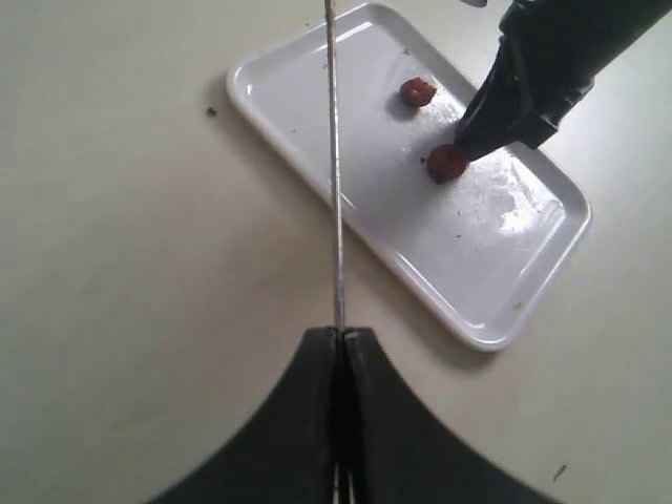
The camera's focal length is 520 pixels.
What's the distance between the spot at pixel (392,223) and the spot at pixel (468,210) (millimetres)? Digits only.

68

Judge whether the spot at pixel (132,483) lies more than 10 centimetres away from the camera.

Yes.

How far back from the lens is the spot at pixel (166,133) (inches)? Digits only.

12.4

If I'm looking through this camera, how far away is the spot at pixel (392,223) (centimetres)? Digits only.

34.6

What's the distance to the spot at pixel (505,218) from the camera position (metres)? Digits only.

0.388

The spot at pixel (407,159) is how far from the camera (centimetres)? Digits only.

37.9

